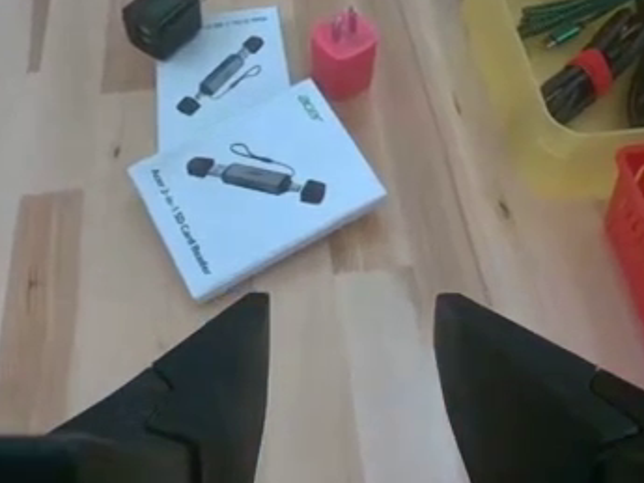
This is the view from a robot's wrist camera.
How far away does the black cube seen at [159, 13] sit from the point where this was shot?
about 36.6cm
Quick one: is the pink cube seen at [344, 55] under 8cm wide? (yes/no)
yes
